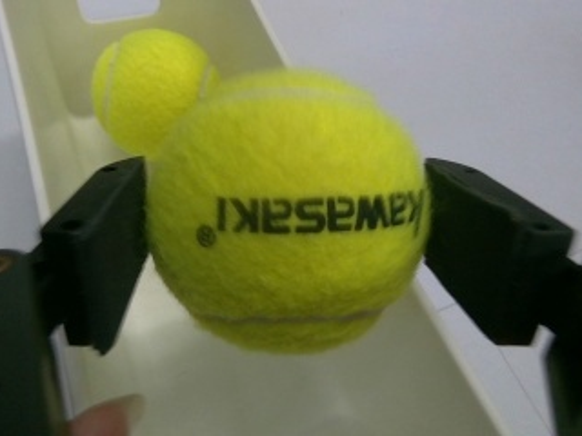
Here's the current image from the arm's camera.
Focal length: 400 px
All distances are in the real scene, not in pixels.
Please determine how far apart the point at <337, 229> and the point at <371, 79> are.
about 25.6cm
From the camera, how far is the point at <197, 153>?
about 6.7cm
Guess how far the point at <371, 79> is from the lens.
about 29.3cm
